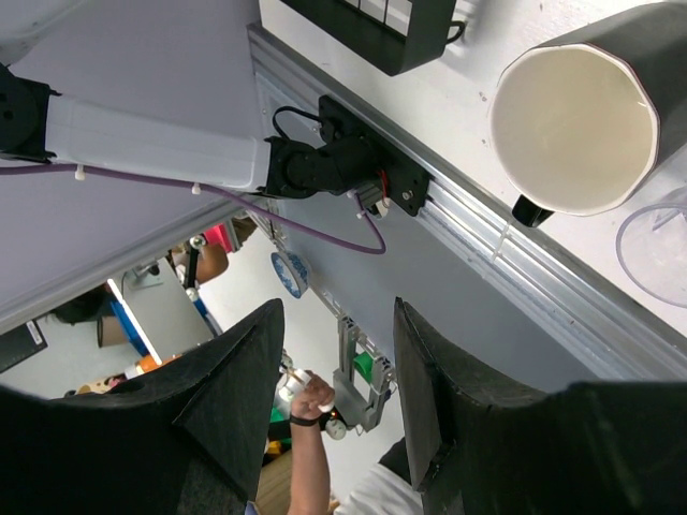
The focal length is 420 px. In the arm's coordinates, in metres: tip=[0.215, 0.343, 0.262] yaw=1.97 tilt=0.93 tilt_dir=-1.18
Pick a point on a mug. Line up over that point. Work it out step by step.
Mug: pixel (590, 106)
Where the gripper would land: (685, 93)
Gap right in the picture ~ -0.026 m
Gap up in the picture ~ -0.002 m
Picture right, in the arm's axes = (cos(yaw), sin(yaw)) = (cos(1.97), sin(1.97)) = (-0.389, 0.921)
Picture up, in the arm's axes = (-sin(yaw), cos(yaw)) = (-0.921, -0.389)
Move = gap right * picture right + gap up * picture up = -0.026 * (-0.389, 0.921) + (-0.002) * (-0.921, -0.389) = (0.012, -0.023) m
Target = tip + move = (0.215, 0.343) + (0.012, -0.023) = (0.227, 0.320) m
Distance to move = sqrt(0.012**2 + (-0.023)**2) = 0.026 m
Lined up before the move (within 0.02 m)? 0.026 >= 0.02, so no
